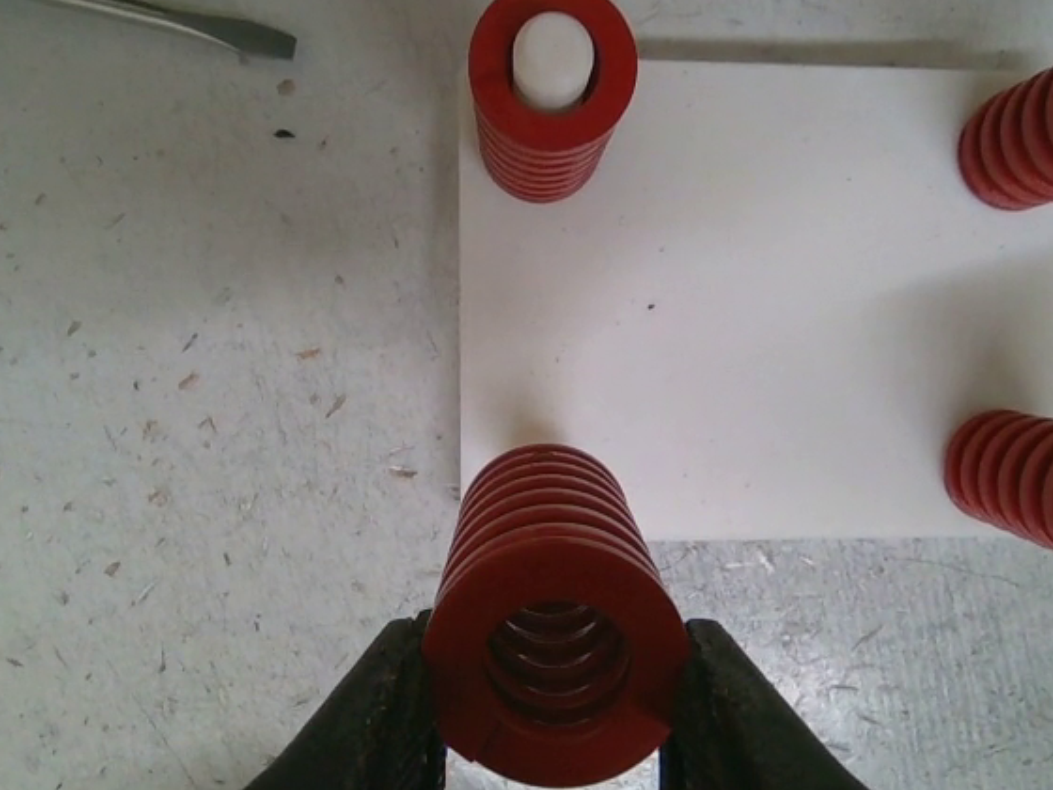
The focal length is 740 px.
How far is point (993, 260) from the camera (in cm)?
19.3
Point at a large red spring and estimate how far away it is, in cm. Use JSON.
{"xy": [555, 638], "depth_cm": 10.1}
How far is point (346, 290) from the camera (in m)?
0.195
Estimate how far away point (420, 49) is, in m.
0.190
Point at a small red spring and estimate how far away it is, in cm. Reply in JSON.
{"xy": [1048, 480], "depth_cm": 15.5}
